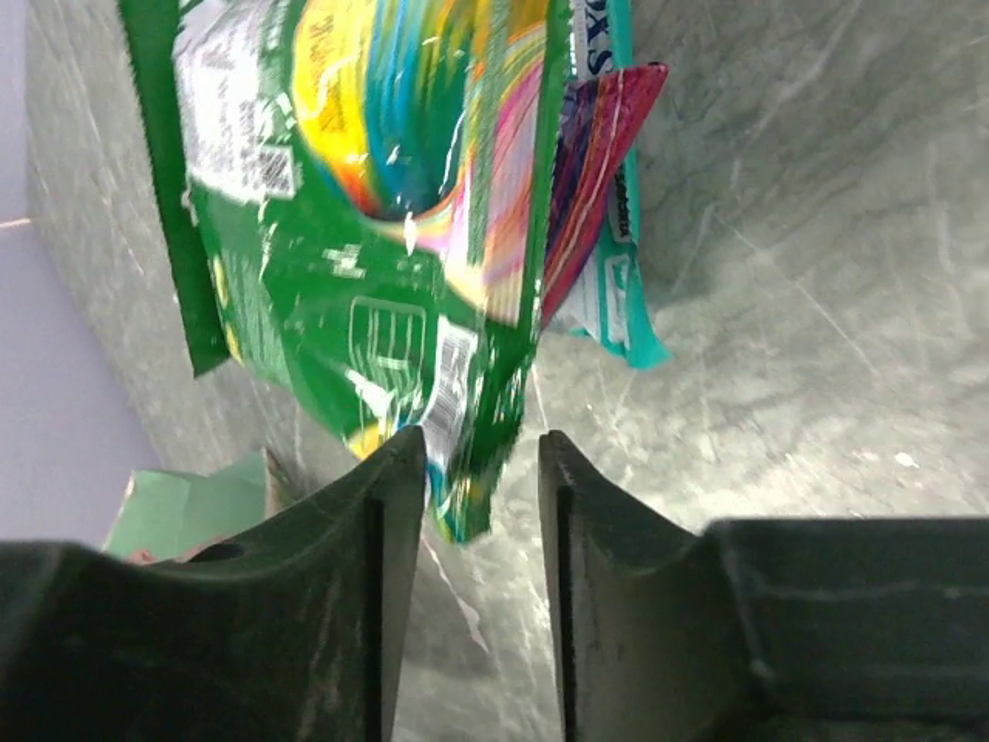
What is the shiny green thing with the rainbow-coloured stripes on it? It is a glossy plastic packet with printed labels on it.
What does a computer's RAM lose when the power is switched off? The data stored in it
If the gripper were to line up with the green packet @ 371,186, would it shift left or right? left
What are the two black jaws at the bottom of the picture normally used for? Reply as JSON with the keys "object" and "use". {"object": "gripper jaws", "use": "grasping and holding things"}
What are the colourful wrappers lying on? A grey, marbled-looking surface
